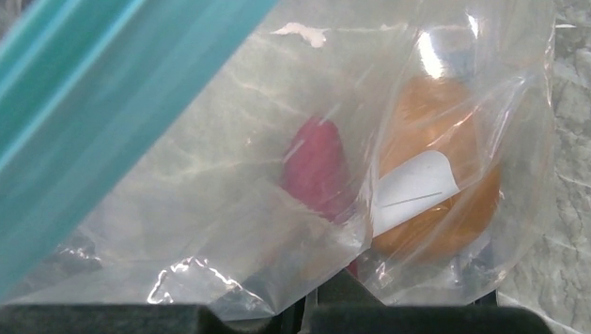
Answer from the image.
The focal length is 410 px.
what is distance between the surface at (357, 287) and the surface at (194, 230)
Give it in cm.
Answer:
About 18.4 cm.
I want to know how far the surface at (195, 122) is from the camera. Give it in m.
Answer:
About 0.260 m.
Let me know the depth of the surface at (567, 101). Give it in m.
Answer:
About 0.216 m.
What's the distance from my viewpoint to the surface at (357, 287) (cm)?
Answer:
About 8.7 cm.
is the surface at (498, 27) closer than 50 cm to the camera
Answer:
Yep.
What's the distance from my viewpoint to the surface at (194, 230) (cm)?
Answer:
About 25.5 cm.
